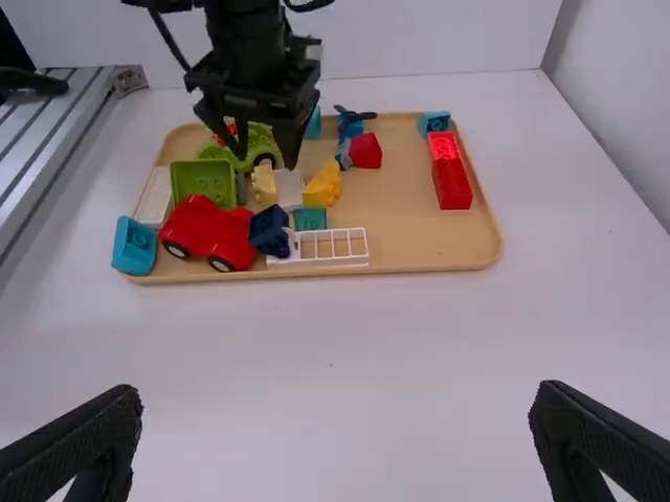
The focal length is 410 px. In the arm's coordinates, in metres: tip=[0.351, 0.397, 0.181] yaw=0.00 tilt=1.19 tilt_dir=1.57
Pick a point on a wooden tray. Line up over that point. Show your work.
Wooden tray: at (392, 201)
Going straight down, the gripper lands: below the image
Gap right in the image: about 0.056 m
Gap up in the image: about 0.313 m
Image right, in the arm's axes = (cos(yaw), sin(yaw)) = (cos(0.00), sin(0.00)) = (1.000, 0.000)
Image up, in the arm's axes = (-sin(yaw), cos(yaw)) = (0.000, 1.000)
Move = gap right * image right + gap up * image up = 0.056 * (1.000, 0.000) + 0.313 * (0.000, 1.000) = (0.056, 0.313) m
Goal = tip + move = (0.351, 0.397) + (0.056, 0.313) = (0.407, 0.710) m
Length of the move = sqrt(0.056^2 + 0.313^2) = 0.318 m
Lined up to begin with (within 0.02 m)? 0.318 >= 0.02, so no
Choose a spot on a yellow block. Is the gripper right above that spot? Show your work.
Yellow block: at (321, 192)
Going straight down, the gripper lands: below the image
Gap right in the image: about -0.020 m
Gap up in the image: about 0.297 m
Image right, in the arm's axes = (cos(yaw), sin(yaw)) = (cos(0.00), sin(0.00)) = (1.000, 0.000)
Image up, in the arm's axes = (-sin(yaw), cos(yaw)) = (0.000, 1.000)
Move = gap right * image right + gap up * image up = -0.020 * (1.000, 0.000) + 0.297 * (0.000, 1.000) = (-0.020, 0.297) m
Goal = tip + move = (0.351, 0.397) + (-0.020, 0.297) = (0.331, 0.694) m
Length of the move = sqrt((-0.020)^2 + 0.297^2) = 0.298 m
Lined up (within 0.02 m)? 0.298 >= 0.02, so no
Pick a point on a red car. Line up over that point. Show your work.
Red car: at (201, 230)
Going straight down, the gripper lands: below the image
Gap right in the image: about -0.131 m
Gap up in the image: about 0.238 m
Image right, in the arm's axes = (cos(yaw), sin(yaw)) = (cos(0.00), sin(0.00)) = (1.000, 0.000)
Image up, in the arm's axes = (-sin(yaw), cos(yaw)) = (0.000, 1.000)
Move = gap right * image right + gap up * image up = -0.131 * (1.000, 0.000) + 0.238 * (0.000, 1.000) = (-0.131, 0.238) m
Goal = tip + move = (0.351, 0.397) + (-0.131, 0.238) = (0.220, 0.635) m
Length of the move = sqrt((-0.131)^2 + 0.238^2) = 0.272 m
Lined up to begin with (within 0.02 m)? 0.272 >= 0.02, so no
